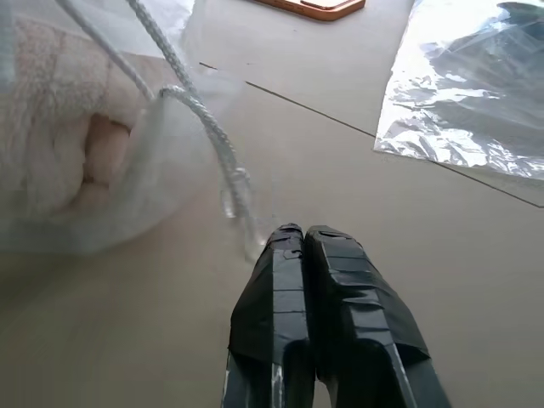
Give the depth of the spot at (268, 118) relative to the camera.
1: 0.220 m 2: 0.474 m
1
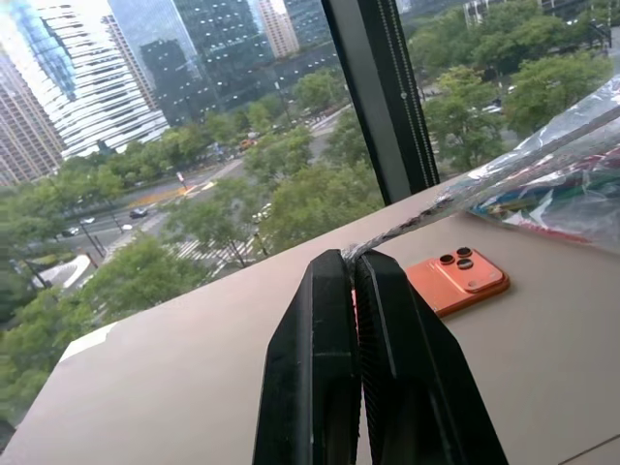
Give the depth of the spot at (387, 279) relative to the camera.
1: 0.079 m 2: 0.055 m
1
